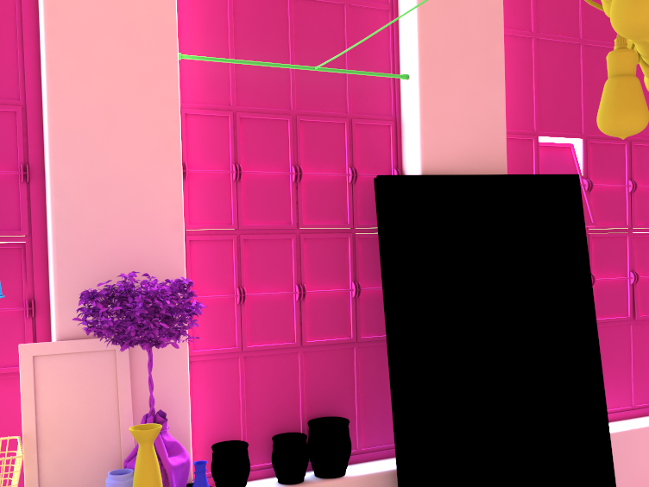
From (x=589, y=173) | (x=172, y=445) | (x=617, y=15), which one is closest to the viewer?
(x=617, y=15)

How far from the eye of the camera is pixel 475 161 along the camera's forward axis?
407 cm

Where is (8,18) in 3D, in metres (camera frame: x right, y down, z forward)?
(-1.35, -0.96, 3.40)

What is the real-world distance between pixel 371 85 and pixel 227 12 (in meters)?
0.83

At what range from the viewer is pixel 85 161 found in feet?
10.8

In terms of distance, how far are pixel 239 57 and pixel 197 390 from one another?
63.9 inches

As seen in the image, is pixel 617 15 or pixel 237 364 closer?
pixel 617 15

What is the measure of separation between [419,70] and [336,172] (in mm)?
676

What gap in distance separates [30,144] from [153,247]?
680 mm

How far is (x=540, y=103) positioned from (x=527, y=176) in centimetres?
74

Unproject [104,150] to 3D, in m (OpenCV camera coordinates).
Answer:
(-0.93, -0.39, 3.32)

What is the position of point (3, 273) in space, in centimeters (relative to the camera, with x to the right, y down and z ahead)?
(-137, 13, 337)

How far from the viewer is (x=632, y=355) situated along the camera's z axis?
15.7ft

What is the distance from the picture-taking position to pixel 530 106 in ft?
14.8

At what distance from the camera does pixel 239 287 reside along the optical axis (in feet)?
12.3

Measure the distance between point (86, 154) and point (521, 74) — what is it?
2535 mm

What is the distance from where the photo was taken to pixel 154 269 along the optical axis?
339 centimetres

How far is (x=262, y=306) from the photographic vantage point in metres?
3.81

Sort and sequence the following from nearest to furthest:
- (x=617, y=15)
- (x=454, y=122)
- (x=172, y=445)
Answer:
(x=617, y=15), (x=172, y=445), (x=454, y=122)

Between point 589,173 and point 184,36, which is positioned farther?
point 589,173

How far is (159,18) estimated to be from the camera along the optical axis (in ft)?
11.3

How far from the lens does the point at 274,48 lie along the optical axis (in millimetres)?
3871

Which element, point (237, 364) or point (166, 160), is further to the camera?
point (237, 364)
